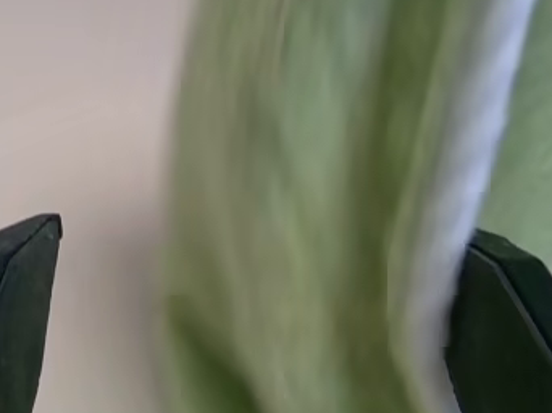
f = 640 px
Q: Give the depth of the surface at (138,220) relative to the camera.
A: The range from the camera to the surface at (138,220) is 31.2 cm.
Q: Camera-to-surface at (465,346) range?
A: The camera sees the surface at (465,346) at a depth of 10.5 cm.
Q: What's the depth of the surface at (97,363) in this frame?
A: The scene depth at the surface at (97,363) is 24.6 cm.
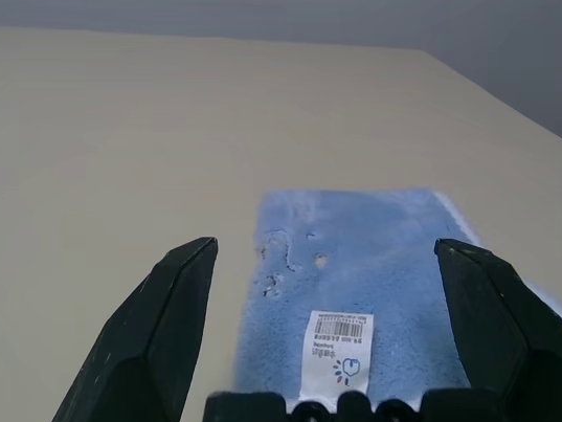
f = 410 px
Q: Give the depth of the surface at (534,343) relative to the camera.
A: The range from the camera to the surface at (534,343) is 7.5 cm.
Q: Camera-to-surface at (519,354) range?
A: The camera sees the surface at (519,354) at a depth of 7.7 cm.
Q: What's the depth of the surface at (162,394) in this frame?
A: The scene depth at the surface at (162,394) is 8.1 cm.
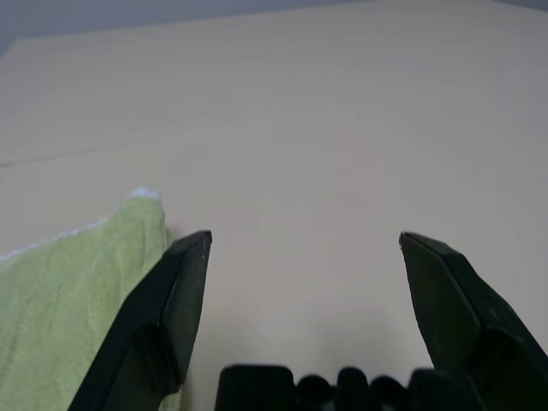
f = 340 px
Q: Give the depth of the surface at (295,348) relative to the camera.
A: The range from the camera to the surface at (295,348) is 19.3 cm.
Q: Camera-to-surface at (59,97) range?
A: The camera sees the surface at (59,97) at a depth of 47.0 cm.
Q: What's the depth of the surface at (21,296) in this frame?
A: The scene depth at the surface at (21,296) is 18.4 cm.
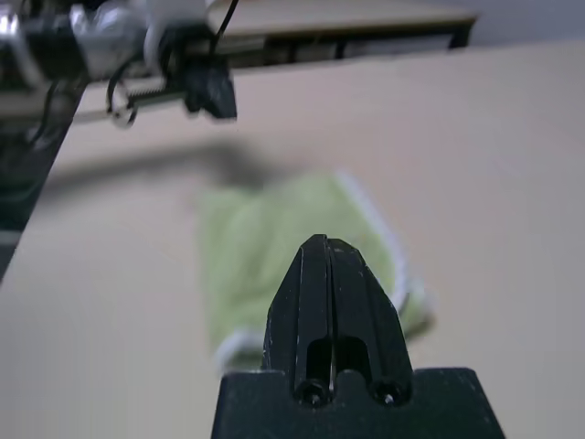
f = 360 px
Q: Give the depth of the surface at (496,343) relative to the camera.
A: The range from the camera to the surface at (496,343) is 18.7 cm.
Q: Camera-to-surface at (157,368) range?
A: The camera sees the surface at (157,368) at a depth of 18.5 cm.
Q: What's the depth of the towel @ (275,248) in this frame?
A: The scene depth at the towel @ (275,248) is 24.1 cm.
